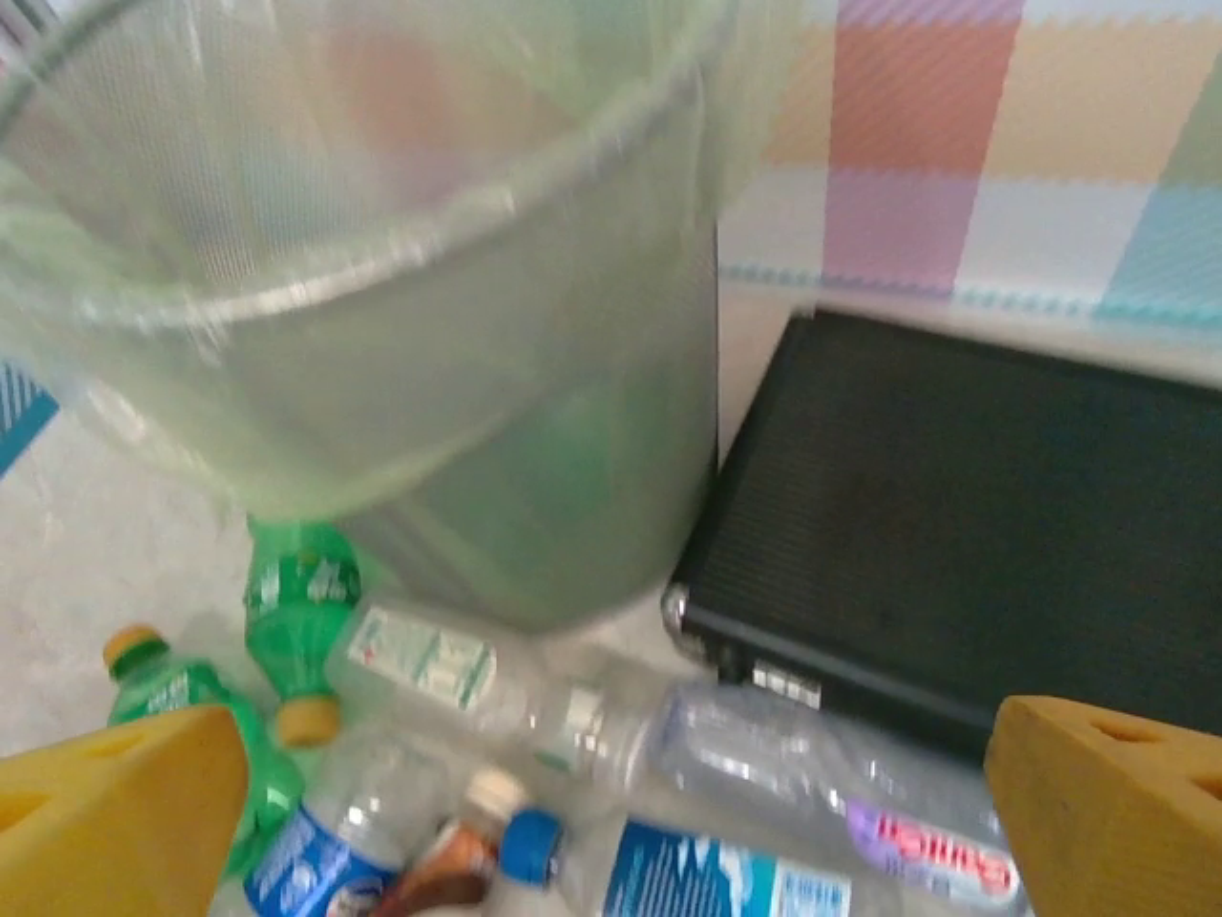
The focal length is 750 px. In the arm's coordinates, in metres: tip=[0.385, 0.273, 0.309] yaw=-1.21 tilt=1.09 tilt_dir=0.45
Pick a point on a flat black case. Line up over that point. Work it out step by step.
Flat black case: pixel (957, 516)
Spot straight below the gripper: (725, 914)
Gap right in the image ≈ 0.121 m
Gap up in the image ≈ 0.152 m
Image right, in the arm's axes = (cos(yaw), sin(yaw)) = (cos(-1.21), sin(-1.21)) = (0.353, -0.936)
Image up, in the arm's axes = (-sin(yaw), cos(yaw)) = (0.936, 0.353)
Move = gap right · image right + gap up · image up = 0.121 · (0.353, -0.936) + 0.152 · (0.936, 0.353) = (0.185, -0.060) m
New position = tip + move = (0.385, 0.273) + (0.185, -0.060) = (0.570, 0.213) m
Length of the move = √(0.185² + (-0.060)²) = 0.194 m
Lined up already (within 0.02 m)? 0.194 ≥ 0.02, so no
